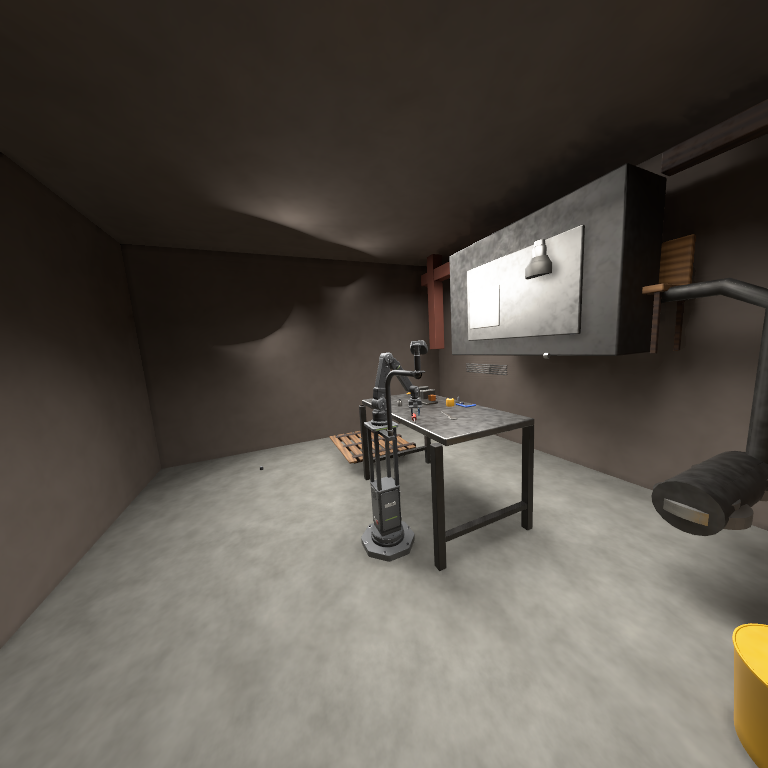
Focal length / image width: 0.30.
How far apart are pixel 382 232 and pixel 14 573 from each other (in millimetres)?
4047

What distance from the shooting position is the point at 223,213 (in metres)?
2.68

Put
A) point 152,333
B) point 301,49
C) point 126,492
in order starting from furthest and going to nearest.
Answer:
point 152,333 > point 126,492 > point 301,49

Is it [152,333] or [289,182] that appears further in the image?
[152,333]

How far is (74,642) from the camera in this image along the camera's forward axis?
1.42m

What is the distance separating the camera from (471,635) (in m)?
1.33

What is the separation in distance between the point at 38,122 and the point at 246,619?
10.118 ft

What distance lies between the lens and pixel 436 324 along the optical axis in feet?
14.49

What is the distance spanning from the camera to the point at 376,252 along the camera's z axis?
4042 mm

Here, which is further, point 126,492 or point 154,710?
point 126,492

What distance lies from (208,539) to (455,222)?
4.02 meters

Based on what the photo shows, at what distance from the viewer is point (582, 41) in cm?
130.6

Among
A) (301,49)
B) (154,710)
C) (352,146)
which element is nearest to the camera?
(154,710)

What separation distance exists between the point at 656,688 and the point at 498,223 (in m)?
3.90

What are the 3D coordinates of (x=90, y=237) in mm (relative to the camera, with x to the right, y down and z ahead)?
(-2872, -1434, 2632)

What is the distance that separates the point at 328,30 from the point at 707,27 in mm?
1791

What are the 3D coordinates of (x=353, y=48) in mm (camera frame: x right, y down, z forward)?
(-145, -1593, 1277)

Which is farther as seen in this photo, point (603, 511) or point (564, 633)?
point (603, 511)

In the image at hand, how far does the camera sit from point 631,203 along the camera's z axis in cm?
174.4

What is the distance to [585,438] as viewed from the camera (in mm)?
2932

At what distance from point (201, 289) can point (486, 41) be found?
3.74m

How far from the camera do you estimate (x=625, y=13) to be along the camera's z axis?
120.2cm

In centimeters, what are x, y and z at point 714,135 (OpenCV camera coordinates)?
(207.6, -156.1, 168.9)
